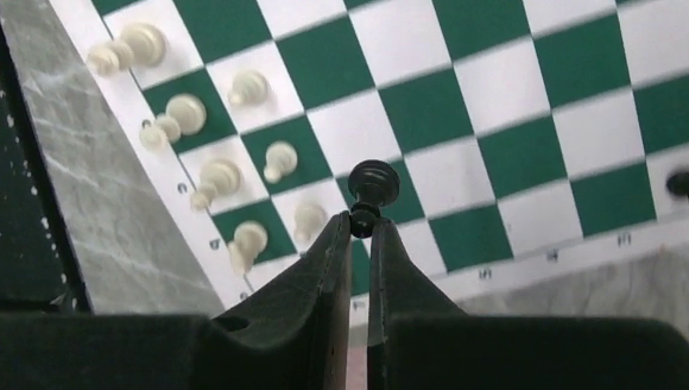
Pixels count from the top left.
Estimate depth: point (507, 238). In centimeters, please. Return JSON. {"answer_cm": 26.7}
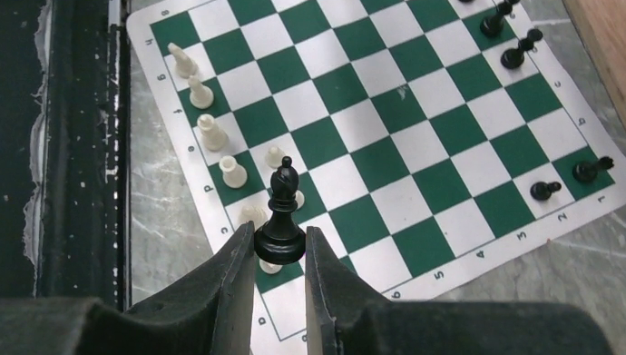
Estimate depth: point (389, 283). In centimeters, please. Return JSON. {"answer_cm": 30.1}
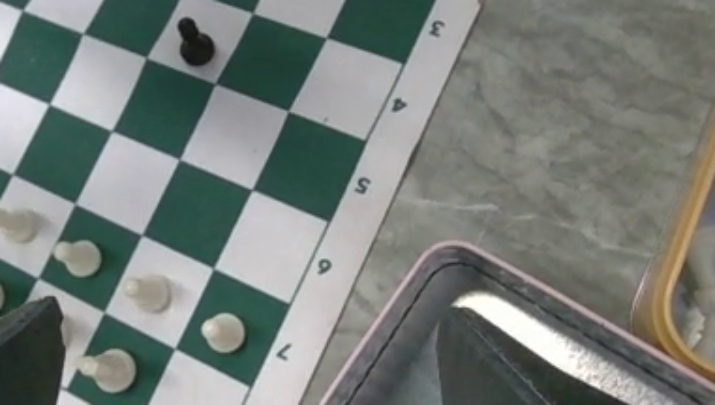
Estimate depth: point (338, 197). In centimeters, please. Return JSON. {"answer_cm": 33.8}
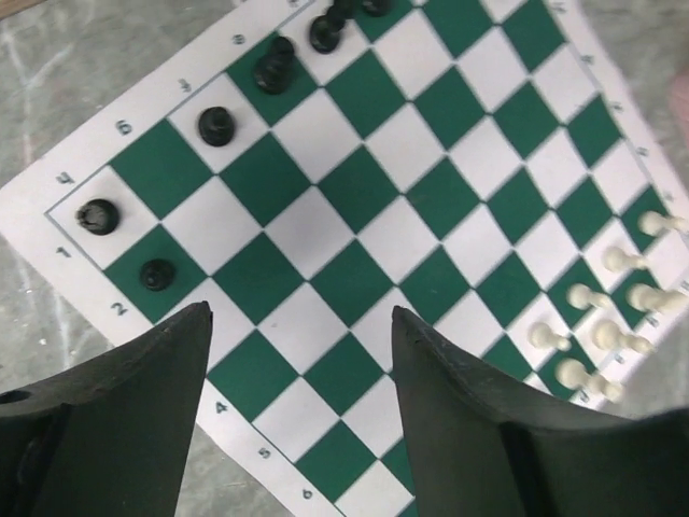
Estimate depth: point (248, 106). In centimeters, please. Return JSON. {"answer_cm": 23.8}
